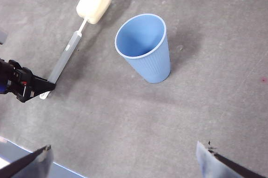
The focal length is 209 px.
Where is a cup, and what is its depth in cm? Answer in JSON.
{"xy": [144, 46], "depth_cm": 39.9}
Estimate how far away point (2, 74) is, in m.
0.387
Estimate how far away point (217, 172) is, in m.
0.110
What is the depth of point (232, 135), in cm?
32.5
